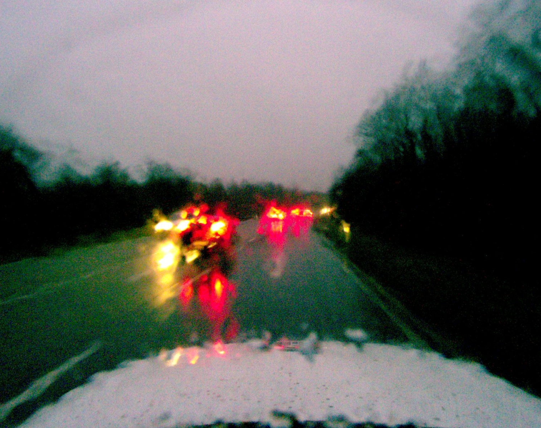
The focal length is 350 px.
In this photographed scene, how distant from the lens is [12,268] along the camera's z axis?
34.7 ft

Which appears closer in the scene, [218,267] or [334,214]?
[218,267]

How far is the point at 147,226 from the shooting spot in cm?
3592

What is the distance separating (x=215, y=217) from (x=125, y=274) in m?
3.76

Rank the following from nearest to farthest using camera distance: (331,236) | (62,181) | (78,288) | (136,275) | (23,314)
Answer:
(23,314), (78,288), (136,275), (331,236), (62,181)

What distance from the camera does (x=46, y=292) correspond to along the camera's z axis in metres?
7.13

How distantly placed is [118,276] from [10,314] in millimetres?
3460

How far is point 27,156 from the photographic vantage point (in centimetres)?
3414

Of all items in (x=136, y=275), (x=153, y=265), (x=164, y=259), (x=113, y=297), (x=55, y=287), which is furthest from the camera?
(x=164, y=259)

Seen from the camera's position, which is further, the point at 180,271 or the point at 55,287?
the point at 180,271

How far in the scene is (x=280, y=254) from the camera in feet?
40.1

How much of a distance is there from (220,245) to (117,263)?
315cm

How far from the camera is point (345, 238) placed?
1618cm

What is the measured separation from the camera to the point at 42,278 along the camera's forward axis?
866 cm

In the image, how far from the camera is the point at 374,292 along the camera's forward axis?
6.46 m

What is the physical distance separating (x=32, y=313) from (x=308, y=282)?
475cm

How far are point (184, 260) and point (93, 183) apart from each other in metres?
23.3

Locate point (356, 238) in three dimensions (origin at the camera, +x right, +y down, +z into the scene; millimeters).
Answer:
(4205, 1191, 16727)

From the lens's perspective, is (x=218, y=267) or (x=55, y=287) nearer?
(x=55, y=287)

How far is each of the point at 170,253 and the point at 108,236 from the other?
14.5 metres

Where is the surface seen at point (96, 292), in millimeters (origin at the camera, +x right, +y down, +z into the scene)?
(-3378, 1497, 6981)

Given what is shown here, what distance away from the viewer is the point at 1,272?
9.54m

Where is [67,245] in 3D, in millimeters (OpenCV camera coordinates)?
(-9885, 1536, 17585)
